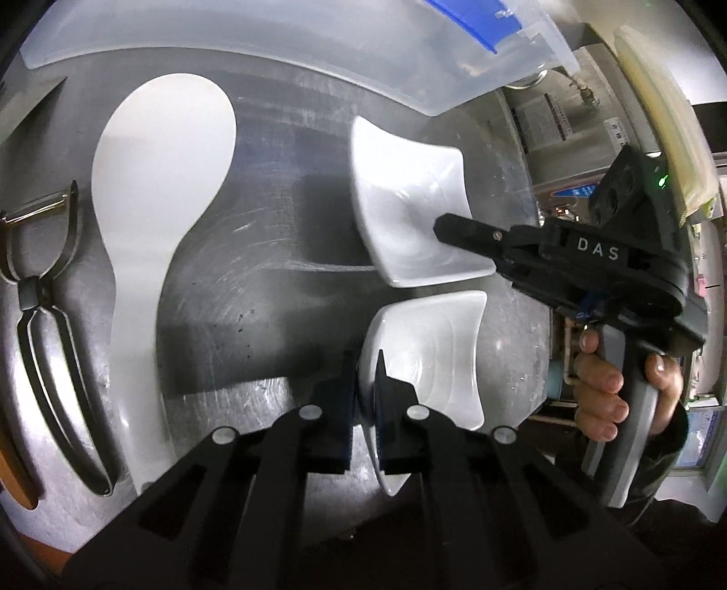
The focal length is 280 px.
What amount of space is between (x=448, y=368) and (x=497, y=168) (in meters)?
0.224

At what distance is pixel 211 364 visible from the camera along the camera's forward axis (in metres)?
0.101

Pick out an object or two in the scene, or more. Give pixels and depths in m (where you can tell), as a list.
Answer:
- clear plastic bin (317, 59)
- desk (254, 282): 0.115 m

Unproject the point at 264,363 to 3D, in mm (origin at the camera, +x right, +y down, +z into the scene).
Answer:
(-44, 31, 114)

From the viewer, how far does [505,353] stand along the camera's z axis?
22.7cm

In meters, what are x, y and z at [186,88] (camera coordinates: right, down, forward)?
(-0.092, -0.106, 0.093)

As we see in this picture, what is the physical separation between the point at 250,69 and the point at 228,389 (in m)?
0.170

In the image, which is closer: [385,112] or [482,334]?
[385,112]

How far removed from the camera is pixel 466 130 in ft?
0.733

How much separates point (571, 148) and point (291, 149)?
404 millimetres

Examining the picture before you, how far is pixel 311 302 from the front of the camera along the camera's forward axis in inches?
5.10

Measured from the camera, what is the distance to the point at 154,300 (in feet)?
0.294

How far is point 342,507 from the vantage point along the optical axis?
12.7 cm

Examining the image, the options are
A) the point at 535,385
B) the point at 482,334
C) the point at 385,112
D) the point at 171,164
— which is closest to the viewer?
the point at 171,164

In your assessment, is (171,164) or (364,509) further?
(364,509)

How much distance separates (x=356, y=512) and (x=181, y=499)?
128mm

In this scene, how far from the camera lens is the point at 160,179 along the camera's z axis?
0.090 metres

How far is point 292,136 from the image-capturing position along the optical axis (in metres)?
0.128
